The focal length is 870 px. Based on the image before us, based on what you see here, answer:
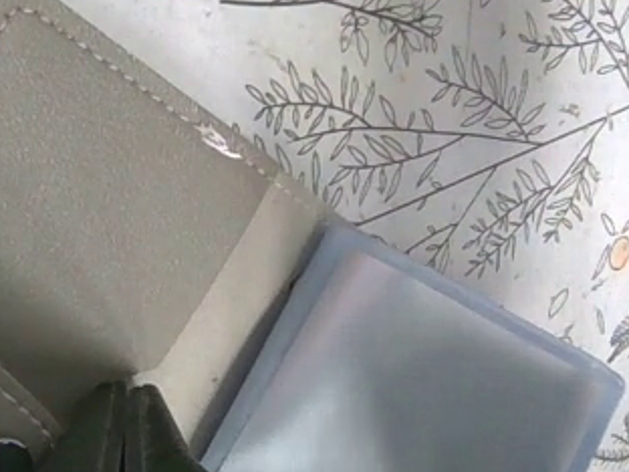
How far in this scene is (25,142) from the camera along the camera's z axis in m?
0.123

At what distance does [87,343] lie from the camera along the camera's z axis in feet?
0.449

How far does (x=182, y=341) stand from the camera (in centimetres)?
15.0

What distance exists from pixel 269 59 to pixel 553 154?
0.289 ft

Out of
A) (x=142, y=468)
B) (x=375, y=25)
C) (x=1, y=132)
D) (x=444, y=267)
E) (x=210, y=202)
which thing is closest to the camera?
(x=142, y=468)

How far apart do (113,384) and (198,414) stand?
24 mm

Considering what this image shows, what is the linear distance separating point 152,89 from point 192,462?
61 millimetres

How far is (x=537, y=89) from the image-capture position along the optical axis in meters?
0.207

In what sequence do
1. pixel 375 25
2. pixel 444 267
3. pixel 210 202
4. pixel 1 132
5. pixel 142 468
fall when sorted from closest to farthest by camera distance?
pixel 142 468, pixel 1 132, pixel 210 202, pixel 375 25, pixel 444 267

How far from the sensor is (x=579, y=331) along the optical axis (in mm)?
241

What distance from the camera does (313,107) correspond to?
16.4cm

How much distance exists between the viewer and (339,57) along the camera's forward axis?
16.5 centimetres

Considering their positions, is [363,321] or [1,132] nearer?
[1,132]

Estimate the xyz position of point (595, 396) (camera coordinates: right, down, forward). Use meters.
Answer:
(0.051, 0.030, 0.172)

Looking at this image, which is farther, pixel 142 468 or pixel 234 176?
pixel 234 176

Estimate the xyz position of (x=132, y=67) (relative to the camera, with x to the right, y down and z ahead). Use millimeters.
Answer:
(-28, -26, 132)

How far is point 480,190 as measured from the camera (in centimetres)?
20.1

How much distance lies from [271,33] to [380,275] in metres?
0.047

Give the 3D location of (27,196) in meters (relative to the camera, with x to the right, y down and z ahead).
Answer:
(-0.043, -0.006, 0.125)

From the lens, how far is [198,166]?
0.143m

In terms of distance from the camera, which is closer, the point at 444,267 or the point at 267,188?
the point at 267,188

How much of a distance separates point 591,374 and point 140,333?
8.5 centimetres

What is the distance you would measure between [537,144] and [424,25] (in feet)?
0.155
